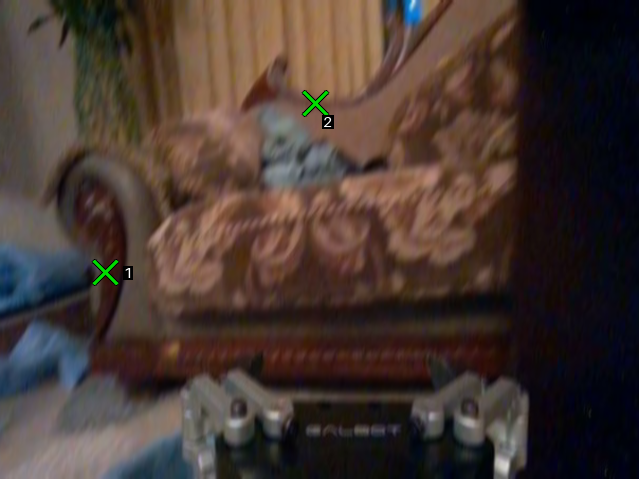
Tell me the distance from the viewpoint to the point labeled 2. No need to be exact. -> 171 centimeters
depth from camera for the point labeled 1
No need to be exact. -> 102 centimeters
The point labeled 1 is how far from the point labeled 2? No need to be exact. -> 109 centimeters
